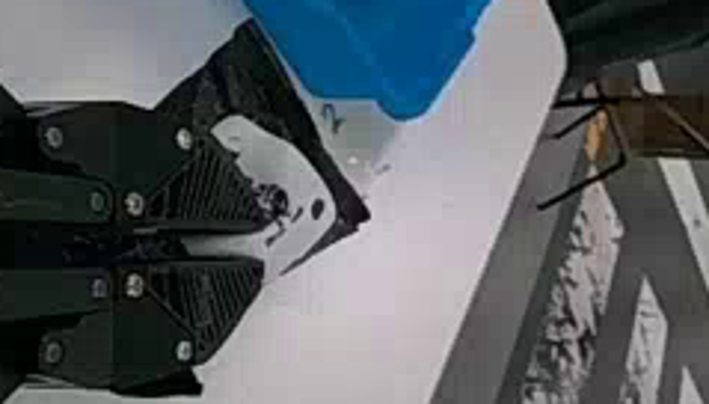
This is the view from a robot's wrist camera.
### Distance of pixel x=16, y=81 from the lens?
30 cm

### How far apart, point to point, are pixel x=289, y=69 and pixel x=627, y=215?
295 cm

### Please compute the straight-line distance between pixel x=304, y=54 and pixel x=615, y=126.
171 cm

